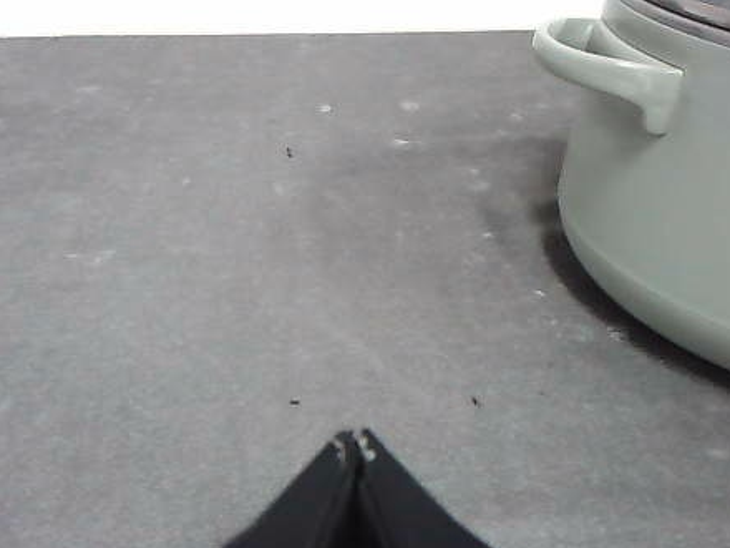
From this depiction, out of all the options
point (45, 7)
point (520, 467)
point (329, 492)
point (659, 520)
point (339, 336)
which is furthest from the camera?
point (45, 7)

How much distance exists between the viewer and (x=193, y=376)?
12.60 inches

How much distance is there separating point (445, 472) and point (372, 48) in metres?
0.51

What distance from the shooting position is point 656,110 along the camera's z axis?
0.934 ft

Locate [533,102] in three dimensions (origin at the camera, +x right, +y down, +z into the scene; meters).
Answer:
(0.130, -0.133, 0.592)

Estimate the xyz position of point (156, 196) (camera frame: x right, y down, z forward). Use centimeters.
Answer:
(-12.6, -4.7, 45.8)

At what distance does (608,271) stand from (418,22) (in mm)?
518

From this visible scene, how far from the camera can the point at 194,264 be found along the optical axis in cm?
39.3

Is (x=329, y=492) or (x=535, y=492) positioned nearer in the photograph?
(x=329, y=492)

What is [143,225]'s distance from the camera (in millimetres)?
428

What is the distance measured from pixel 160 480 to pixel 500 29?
0.65m

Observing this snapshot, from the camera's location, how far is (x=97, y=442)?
0.29 metres

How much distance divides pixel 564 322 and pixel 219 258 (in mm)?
180

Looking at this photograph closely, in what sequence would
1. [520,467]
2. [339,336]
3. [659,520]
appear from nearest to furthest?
[659,520] < [520,467] < [339,336]

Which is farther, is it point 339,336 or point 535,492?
point 339,336

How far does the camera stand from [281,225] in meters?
0.43

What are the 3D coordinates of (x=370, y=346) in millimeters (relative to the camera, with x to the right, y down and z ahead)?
(3, 33, 340)

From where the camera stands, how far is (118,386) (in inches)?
12.35

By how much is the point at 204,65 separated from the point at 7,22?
0.22m

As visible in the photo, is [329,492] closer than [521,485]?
Yes

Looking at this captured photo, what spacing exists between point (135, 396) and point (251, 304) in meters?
0.08

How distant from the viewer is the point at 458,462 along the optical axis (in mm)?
282

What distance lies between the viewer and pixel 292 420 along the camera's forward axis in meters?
0.30
